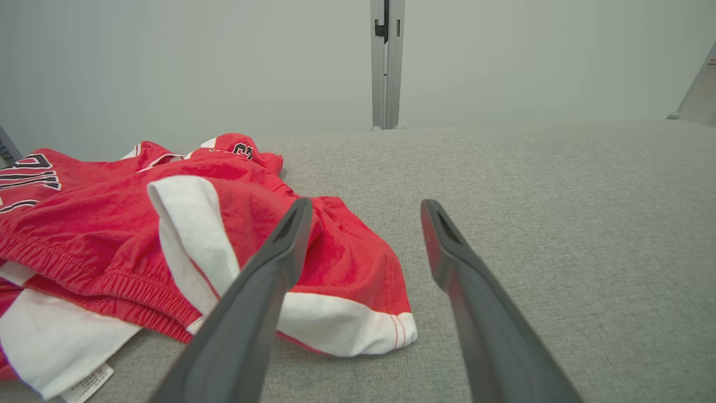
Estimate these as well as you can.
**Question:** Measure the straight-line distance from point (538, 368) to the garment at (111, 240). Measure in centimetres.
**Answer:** My estimate is 24.9 centimetres.

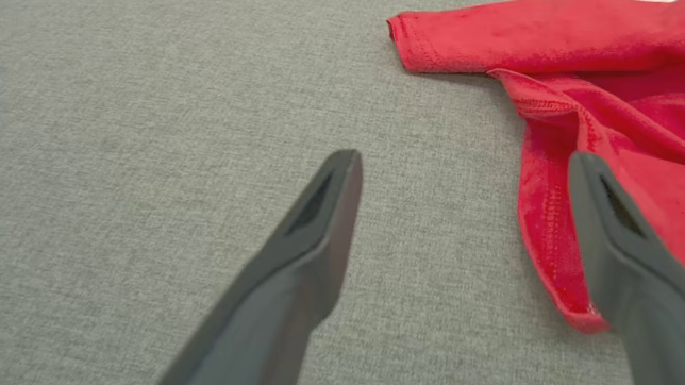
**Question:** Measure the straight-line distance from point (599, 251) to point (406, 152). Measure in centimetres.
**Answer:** My estimate is 16.0 centimetres.

